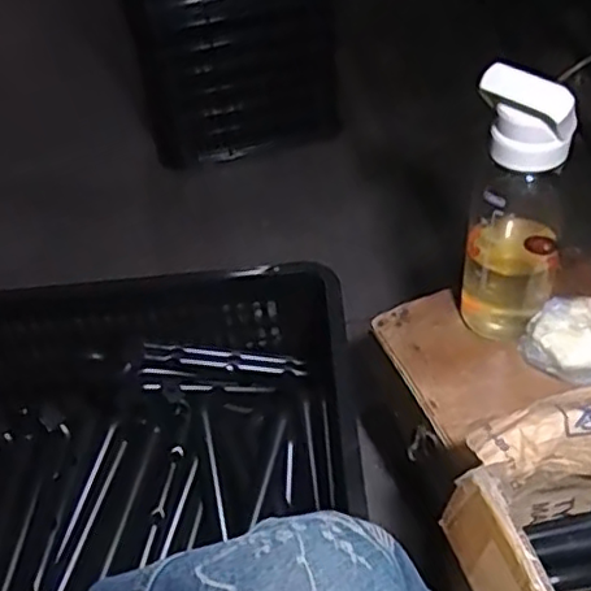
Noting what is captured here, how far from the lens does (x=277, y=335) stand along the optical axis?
842 millimetres

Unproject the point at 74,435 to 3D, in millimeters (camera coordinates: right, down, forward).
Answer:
(-221, 141, 750)

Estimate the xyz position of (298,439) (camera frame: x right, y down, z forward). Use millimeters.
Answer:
(3, 147, 762)

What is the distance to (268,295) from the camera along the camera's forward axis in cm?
81.3

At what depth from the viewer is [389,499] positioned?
918mm

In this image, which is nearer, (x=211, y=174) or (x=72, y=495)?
(x=72, y=495)

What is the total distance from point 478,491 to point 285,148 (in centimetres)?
92.4

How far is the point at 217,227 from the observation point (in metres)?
1.493

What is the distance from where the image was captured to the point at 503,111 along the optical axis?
2.068 feet

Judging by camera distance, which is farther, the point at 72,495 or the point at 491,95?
the point at 72,495

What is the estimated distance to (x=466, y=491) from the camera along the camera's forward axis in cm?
54.0

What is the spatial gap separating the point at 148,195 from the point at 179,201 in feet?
0.240

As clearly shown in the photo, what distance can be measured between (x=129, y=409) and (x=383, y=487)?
0.345 meters

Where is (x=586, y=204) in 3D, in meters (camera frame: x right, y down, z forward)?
(0.487, -0.151, 1.265)

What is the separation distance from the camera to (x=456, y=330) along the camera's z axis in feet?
2.606

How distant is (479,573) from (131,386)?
0.411 meters

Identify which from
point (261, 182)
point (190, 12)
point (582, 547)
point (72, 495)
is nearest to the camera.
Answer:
point (582, 547)

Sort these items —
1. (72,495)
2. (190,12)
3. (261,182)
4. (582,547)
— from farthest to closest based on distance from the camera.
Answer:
(261,182) → (190,12) → (72,495) → (582,547)

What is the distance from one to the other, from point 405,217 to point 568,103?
0.719 m

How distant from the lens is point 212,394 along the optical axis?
0.824m

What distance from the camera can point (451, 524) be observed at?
1.835 feet

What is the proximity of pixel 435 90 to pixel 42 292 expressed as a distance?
0.840m

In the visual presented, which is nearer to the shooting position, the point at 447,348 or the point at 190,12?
the point at 447,348
